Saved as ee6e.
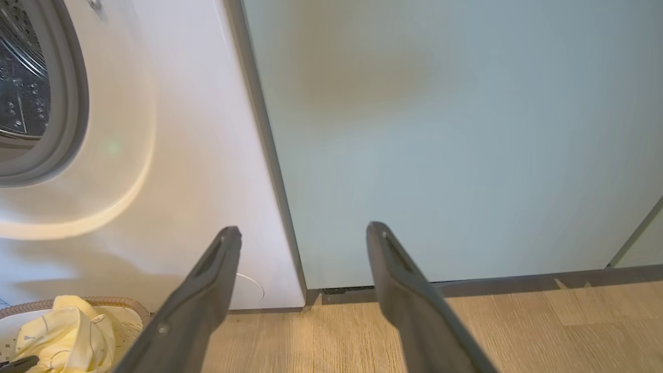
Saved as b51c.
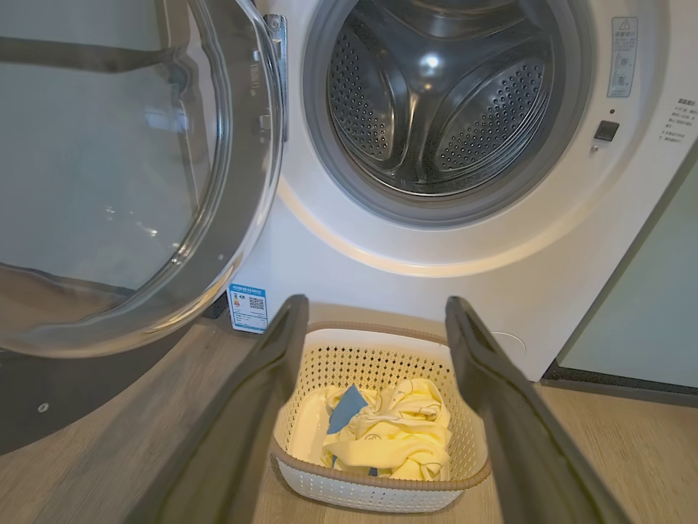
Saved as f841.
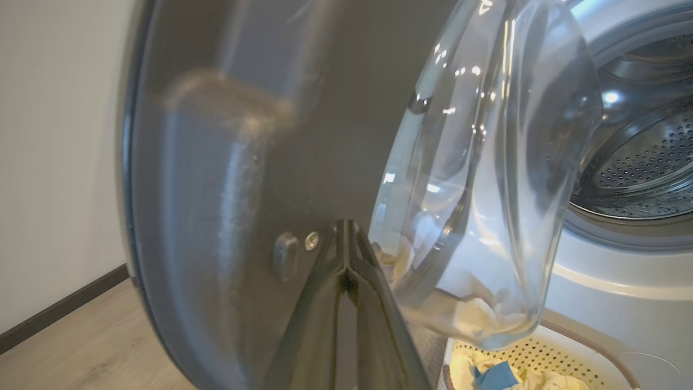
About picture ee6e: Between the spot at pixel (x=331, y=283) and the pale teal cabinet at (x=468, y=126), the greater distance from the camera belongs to the spot at pixel (x=331, y=283).
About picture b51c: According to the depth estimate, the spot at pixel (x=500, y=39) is 0.360 m from the camera.
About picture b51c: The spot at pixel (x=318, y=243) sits 0.544 m from the camera.
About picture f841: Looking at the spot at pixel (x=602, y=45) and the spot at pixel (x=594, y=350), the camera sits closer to the spot at pixel (x=602, y=45).
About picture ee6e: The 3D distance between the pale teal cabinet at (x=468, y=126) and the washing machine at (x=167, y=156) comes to 0.276 m.
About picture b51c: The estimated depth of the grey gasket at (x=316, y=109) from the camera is 0.446 m.
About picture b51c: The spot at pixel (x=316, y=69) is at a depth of 0.419 m.
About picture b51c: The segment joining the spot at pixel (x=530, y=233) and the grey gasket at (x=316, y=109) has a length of 0.334 m.
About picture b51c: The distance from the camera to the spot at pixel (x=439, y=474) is 0.440 m.
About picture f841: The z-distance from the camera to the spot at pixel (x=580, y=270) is 0.448 m.
